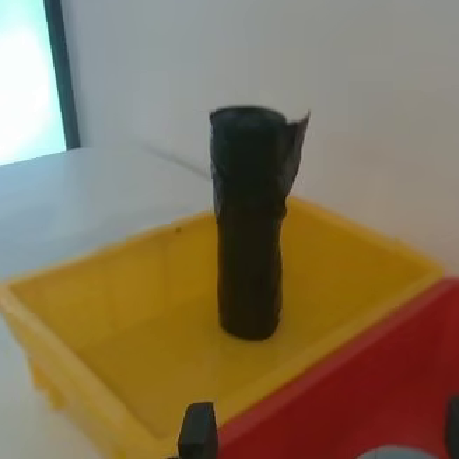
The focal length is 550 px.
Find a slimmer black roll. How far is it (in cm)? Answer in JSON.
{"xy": [256, 144], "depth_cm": 32.3}
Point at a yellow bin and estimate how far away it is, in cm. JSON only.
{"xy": [116, 329], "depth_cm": 40.2}
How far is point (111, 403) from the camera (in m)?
0.260
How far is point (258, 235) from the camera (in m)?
0.359
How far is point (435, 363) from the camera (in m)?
0.391
